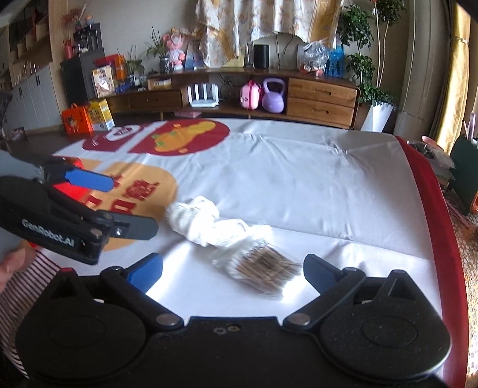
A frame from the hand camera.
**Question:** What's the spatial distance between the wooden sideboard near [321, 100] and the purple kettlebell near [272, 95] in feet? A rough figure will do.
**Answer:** 1 ft

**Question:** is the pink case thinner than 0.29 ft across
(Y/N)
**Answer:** N

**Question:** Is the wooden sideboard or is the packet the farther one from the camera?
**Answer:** the wooden sideboard

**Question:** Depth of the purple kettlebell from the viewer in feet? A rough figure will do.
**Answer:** 5 ft

